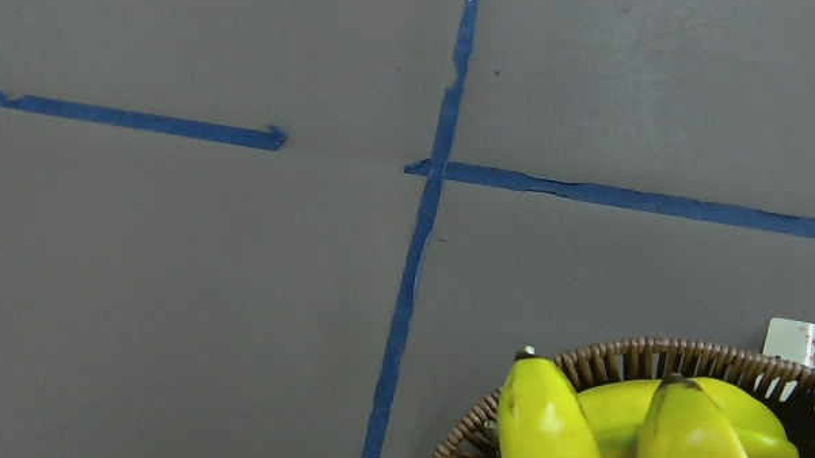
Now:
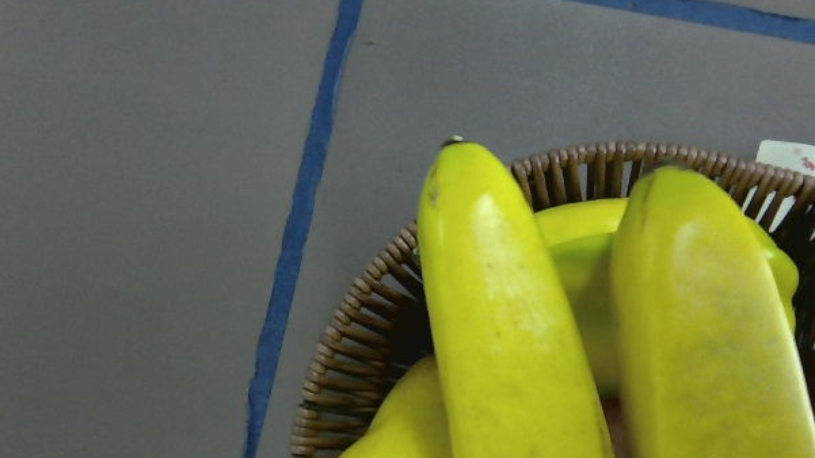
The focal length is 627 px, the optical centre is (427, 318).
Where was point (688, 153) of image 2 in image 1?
[704, 347]
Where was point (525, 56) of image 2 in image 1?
[570, 249]
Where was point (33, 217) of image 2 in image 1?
[176, 378]
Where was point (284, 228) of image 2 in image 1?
[375, 388]
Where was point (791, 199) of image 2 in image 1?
[793, 383]
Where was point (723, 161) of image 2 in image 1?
[733, 354]
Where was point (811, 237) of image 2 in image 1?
[813, 412]
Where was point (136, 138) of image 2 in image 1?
[259, 316]
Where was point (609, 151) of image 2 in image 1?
[640, 345]
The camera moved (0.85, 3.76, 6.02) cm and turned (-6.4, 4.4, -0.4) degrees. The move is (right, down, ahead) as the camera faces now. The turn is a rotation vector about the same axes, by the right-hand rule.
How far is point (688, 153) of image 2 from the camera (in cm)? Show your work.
In image 1: (704, 347)
Lens distortion: small
Corrected for the turn = (704, 347) rotated by (6.4, -4.4, 0.4) degrees = (648, 279)
Shift in y = 279 - 153 = 126 px
Pixels from centre = 279 - 318 = -39 px
Depth = (focal length * move down - pixels from centre * move ahead) / shift = (627 * 3.76 - (-39) * 6.02) / 126 = (2357.52 - (-234.78)) / 126 = 2592.3 / 126 = 20.6 cm
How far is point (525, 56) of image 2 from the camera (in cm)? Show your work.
In image 1: (570, 249)
Lens distortion: small
Corrected for the turn = (570, 249) rotated by (6.4, -4.4, 0.4) degrees = (523, 179)
Shift in y = 179 - 56 = 123 px
Pixels from centre = 179 - 318 = -139 px
Depth = (focal length * move down - pixels from centre * move ahead) / shift = (627 * 3.76 - (-139) * 6.02) / 123 = (2357.52 - (-836.78)) / 123 = 3194.3 / 123 = 26.0 cm
